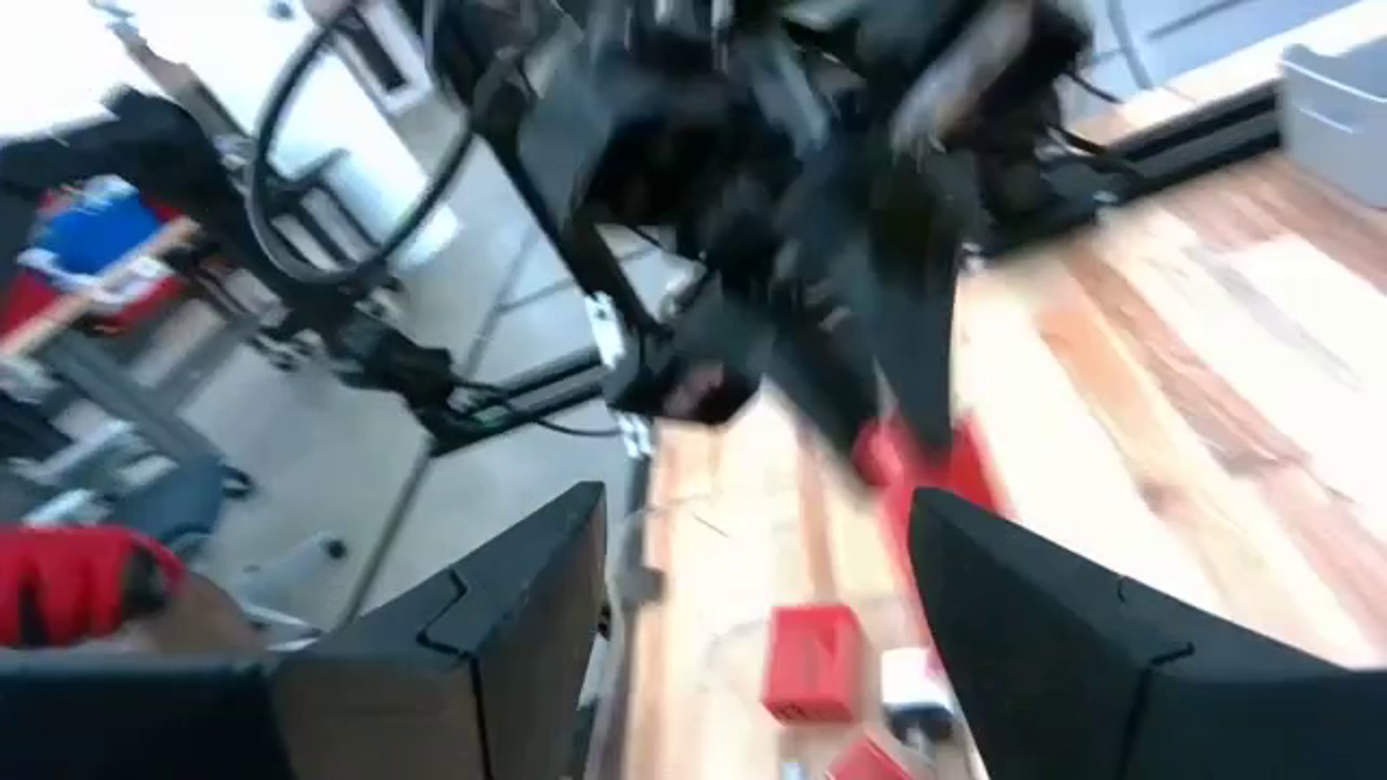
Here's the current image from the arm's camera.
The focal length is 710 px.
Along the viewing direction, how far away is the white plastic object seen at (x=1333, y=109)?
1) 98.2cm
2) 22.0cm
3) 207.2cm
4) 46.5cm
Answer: 4
